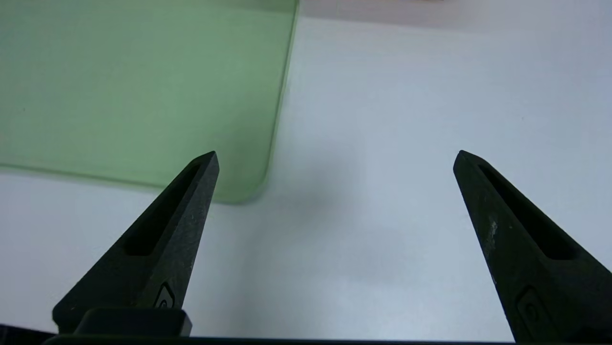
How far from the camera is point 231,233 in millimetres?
303

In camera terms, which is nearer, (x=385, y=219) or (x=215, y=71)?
(x=385, y=219)

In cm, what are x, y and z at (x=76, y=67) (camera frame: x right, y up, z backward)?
(-26.7, 12.3, -35.3)

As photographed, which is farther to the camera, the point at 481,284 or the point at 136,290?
the point at 481,284

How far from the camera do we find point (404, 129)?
32.2 centimetres

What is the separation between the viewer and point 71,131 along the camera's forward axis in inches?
13.15

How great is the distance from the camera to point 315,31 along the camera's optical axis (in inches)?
14.00

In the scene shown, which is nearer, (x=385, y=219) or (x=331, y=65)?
(x=385, y=219)

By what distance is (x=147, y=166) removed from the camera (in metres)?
0.321

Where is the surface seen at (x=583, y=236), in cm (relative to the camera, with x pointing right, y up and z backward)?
(25.9, -5.9, -28.9)

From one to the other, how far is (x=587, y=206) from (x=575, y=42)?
18.3 cm

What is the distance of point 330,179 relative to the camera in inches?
12.29

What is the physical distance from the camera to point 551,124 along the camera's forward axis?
1.042ft

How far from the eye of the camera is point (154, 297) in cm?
6.9

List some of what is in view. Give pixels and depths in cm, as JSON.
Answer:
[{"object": "bare white table", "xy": [406, 144], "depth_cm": 31.8}, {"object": "green tray", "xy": [134, 86], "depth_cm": 34.4}]

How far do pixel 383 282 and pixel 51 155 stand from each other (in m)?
0.366

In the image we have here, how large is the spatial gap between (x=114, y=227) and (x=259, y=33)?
10.23 inches

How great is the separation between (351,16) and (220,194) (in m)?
0.251
